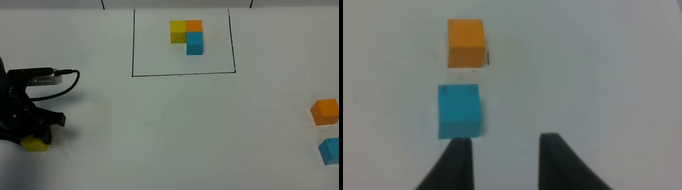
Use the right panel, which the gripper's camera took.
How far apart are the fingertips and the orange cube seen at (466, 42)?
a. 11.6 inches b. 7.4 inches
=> a.
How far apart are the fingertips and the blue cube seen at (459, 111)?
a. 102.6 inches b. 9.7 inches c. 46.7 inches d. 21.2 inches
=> b.
